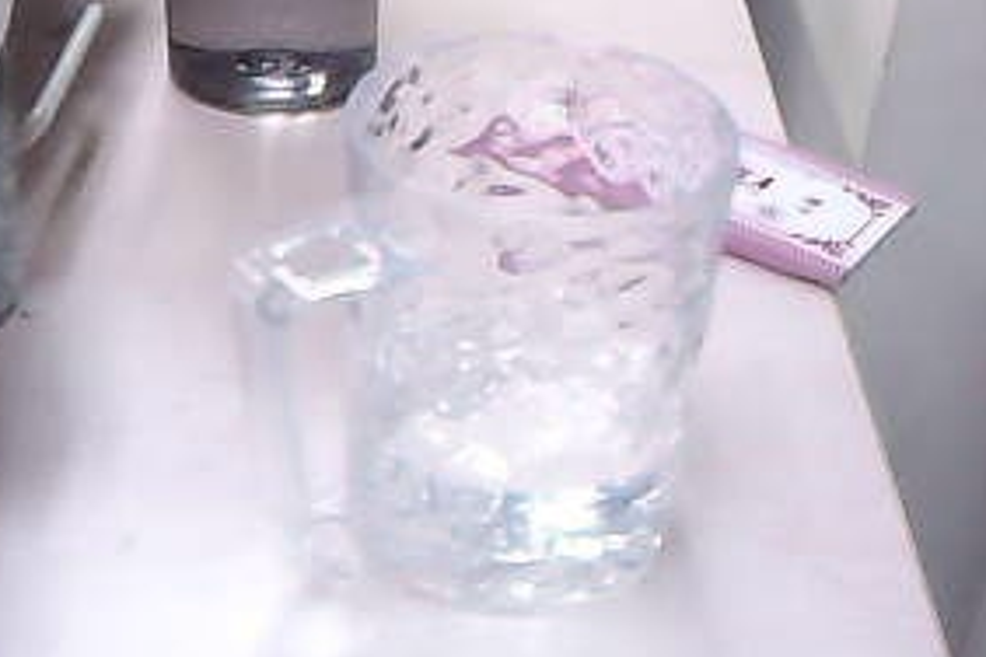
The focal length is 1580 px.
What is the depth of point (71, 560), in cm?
33.6
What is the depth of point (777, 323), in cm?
42.6
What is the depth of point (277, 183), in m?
0.48
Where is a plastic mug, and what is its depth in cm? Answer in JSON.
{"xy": [522, 246], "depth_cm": 28.5}
